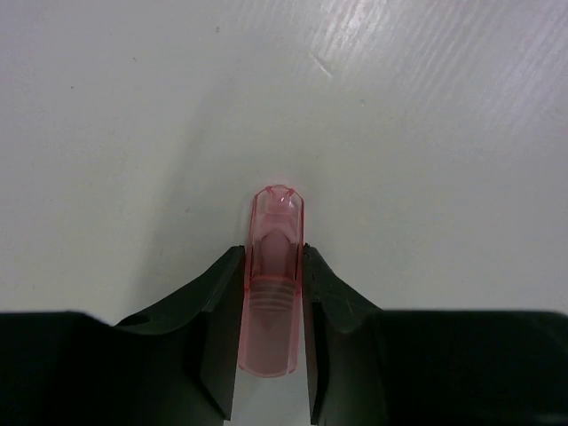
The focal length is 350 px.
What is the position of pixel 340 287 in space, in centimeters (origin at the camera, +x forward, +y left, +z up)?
(9.8, -1.5, -2.1)

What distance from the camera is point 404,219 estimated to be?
145 mm

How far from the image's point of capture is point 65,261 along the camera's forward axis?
0.154 meters

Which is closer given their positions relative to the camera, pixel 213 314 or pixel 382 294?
pixel 213 314

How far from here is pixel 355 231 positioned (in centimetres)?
14.7

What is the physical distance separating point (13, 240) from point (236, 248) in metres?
0.100

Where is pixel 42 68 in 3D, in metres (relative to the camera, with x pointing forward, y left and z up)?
(0.133, 0.095, 0.056)

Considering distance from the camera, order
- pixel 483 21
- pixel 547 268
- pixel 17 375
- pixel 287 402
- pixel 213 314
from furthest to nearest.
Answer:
pixel 287 402 → pixel 547 268 → pixel 483 21 → pixel 213 314 → pixel 17 375

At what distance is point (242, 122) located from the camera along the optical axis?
0.448 ft

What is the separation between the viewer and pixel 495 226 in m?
0.145

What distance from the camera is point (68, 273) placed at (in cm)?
15.5

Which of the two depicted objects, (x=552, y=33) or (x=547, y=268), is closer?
(x=552, y=33)

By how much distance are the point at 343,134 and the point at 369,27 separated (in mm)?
39

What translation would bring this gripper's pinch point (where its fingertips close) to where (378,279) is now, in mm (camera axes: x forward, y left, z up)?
(3, -47, -10)

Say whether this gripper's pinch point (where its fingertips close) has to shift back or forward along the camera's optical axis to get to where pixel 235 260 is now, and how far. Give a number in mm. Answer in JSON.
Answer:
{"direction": "back", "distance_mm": 22}

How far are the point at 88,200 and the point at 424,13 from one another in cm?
15.2

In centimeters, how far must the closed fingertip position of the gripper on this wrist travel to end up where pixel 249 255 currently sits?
1.1

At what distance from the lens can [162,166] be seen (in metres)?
0.142

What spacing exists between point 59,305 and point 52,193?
5.4 cm

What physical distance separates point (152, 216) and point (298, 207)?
0.062 meters

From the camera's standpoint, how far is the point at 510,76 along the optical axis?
130mm

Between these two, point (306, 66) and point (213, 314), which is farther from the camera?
point (306, 66)

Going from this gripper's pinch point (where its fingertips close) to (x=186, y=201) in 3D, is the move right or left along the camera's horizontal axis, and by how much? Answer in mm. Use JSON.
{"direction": "left", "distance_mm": 35}

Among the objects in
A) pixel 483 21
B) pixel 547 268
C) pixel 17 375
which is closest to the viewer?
pixel 17 375

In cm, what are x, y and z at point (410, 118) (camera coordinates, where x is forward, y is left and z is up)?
(13.5, -4.8, 3.7)

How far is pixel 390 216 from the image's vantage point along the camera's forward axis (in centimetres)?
14.5
